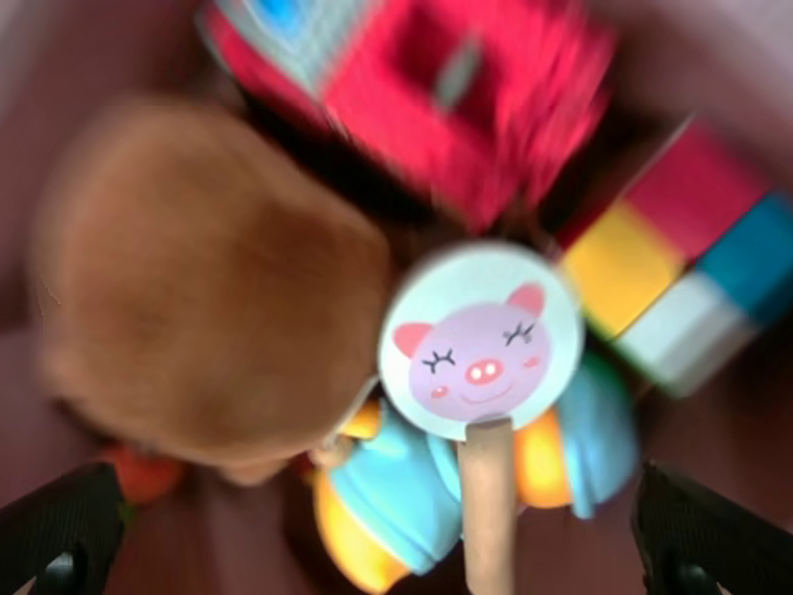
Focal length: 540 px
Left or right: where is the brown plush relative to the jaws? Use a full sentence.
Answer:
Aligning the TCP with the brown plush requires a shift to the left.
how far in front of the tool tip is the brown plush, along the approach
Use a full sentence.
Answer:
In the pointing direction, the distance still to close between the jaws and the brown plush is 1.2 inches.
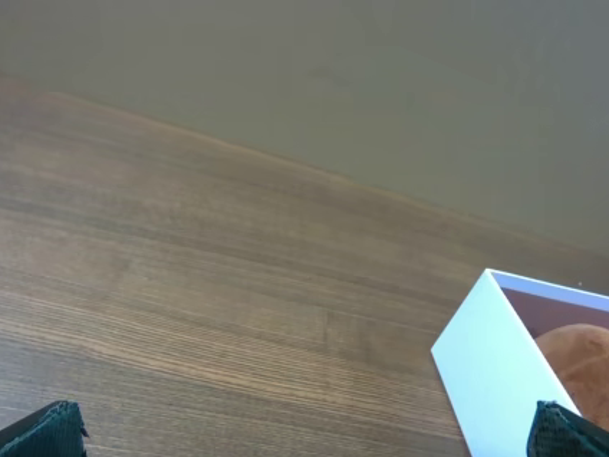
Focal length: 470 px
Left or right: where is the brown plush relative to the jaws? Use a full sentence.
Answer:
Aligning the TCP with the brown plush requires a shift to the right.
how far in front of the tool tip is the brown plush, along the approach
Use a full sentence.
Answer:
In the pointing direction, the distance still to close between the jaws and the brown plush is 7.2 inches.
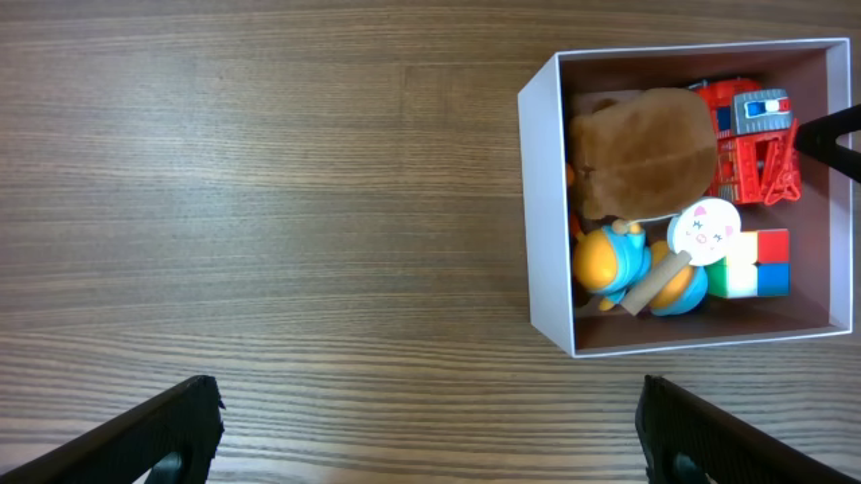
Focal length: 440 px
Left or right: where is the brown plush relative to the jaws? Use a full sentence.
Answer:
Aligning the TCP with the brown plush requires a shift to the right.
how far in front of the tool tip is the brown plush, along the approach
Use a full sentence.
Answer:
In the pointing direction, the distance still to close between the jaws and the brown plush is 8.5 inches.
